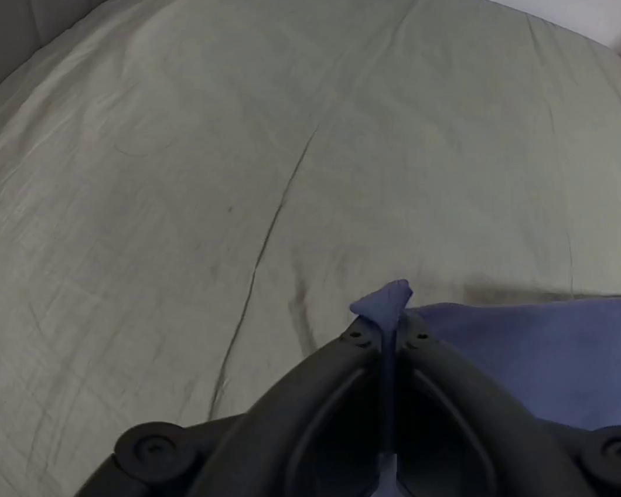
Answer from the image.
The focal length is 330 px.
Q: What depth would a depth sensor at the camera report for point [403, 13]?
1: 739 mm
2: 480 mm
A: 2
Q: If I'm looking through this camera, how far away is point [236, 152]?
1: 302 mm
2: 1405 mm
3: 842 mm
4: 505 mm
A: 1
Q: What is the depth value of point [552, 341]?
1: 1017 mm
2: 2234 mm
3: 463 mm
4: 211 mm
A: 4
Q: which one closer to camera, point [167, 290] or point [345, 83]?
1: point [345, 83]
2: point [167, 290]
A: 2
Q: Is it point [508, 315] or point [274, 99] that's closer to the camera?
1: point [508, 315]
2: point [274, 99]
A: 1
